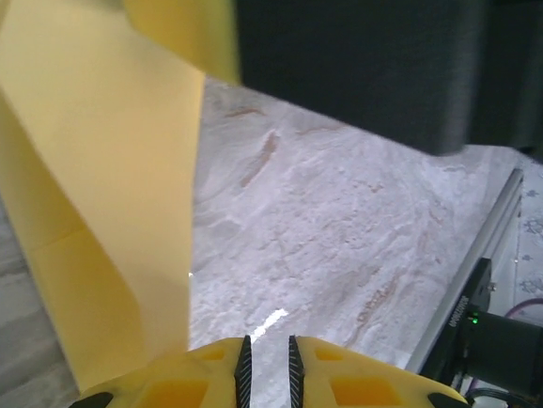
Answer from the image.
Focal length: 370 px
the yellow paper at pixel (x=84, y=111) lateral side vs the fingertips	Left
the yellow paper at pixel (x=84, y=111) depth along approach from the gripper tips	15 millimetres
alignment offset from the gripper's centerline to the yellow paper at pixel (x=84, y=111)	Left: 42 millimetres, up: 58 millimetres
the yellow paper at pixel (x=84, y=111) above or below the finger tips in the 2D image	Above
